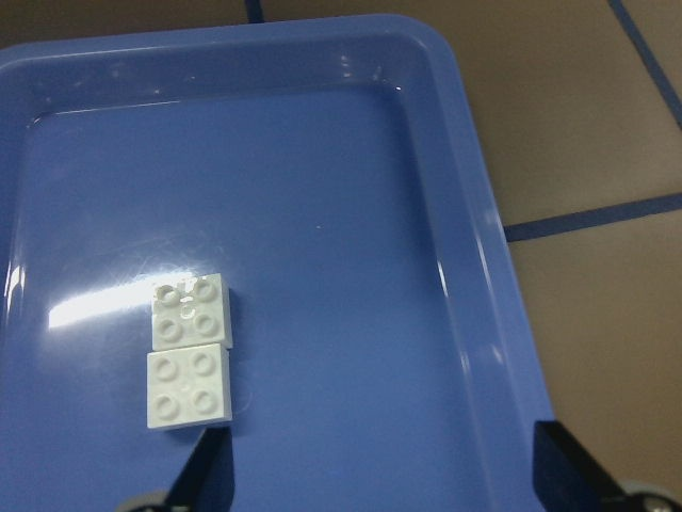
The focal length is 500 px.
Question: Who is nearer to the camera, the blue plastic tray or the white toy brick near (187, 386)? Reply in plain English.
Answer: The white toy brick is closest.

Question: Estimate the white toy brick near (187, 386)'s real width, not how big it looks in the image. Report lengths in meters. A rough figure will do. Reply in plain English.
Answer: About 0.03 m.

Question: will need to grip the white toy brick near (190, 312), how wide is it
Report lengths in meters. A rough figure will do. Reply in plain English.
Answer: 0.03 m, roughly.

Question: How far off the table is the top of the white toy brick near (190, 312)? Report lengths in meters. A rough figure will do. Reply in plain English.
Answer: Its top is 0.02 m up.

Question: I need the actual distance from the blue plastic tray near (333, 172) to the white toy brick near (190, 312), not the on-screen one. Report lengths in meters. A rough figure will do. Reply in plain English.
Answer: They're about 0.11 m apart.

